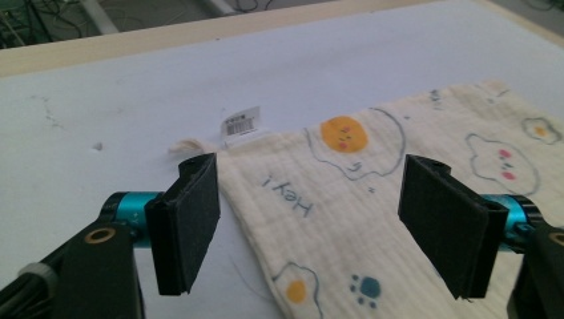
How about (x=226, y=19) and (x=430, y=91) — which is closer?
(x=430, y=91)

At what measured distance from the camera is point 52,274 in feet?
0.189

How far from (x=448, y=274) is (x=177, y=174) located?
5.77 inches

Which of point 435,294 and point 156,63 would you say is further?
point 156,63

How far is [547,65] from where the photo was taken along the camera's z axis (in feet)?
1.063

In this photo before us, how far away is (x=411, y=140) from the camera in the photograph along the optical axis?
0.219 metres

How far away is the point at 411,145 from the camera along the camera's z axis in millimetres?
215

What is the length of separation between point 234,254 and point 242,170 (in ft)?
0.175

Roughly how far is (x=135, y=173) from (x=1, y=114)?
102 millimetres

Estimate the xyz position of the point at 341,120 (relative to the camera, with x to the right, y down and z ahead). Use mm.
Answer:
(45, -30, 222)

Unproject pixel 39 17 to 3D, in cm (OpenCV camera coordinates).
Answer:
(-99.9, -58.3, 118.0)

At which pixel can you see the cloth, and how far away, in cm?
(371, 200), 18.0 cm

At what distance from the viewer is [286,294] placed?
0.459 ft

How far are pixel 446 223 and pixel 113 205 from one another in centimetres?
9.1

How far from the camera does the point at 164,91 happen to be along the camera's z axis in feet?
0.717

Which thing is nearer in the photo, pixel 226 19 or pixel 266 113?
pixel 266 113

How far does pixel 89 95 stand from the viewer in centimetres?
20.7

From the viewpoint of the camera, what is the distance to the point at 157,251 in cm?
6.9
